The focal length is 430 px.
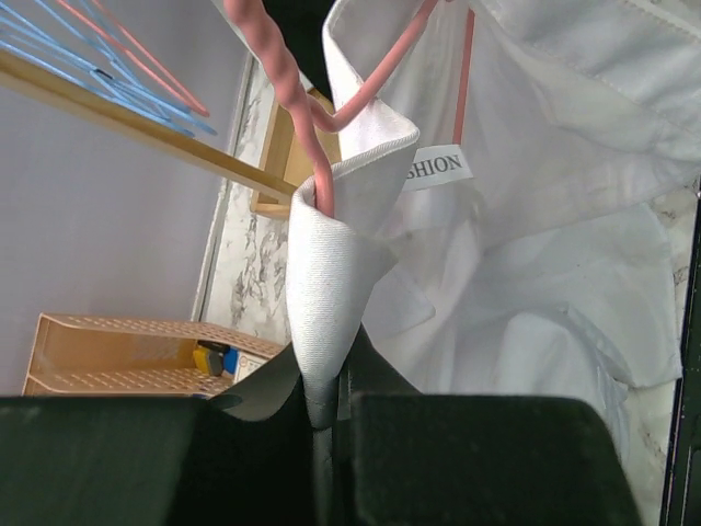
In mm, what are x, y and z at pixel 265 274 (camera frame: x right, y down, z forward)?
(-152, 10, 733)

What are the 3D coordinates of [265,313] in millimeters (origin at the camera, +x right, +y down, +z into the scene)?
(-149, 75, 719)

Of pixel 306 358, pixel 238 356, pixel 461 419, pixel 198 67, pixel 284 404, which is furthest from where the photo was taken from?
pixel 198 67

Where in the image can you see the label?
(438, 166)

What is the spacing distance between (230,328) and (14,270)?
1.053 ft

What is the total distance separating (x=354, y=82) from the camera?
0.386ft

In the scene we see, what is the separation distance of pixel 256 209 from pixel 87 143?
10.47 inches

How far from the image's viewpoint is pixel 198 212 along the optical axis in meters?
0.811

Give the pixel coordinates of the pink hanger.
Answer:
[288,78]

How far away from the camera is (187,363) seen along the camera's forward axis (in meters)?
0.755

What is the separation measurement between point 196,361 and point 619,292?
0.649 meters

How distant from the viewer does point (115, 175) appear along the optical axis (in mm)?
676

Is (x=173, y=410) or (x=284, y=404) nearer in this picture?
(x=173, y=410)

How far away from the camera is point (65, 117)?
1.996 ft

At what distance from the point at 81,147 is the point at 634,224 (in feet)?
2.416

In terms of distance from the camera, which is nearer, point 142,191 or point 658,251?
point 658,251

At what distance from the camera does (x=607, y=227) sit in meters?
0.456

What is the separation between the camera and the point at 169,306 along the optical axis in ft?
2.559

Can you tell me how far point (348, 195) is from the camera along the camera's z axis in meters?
0.104
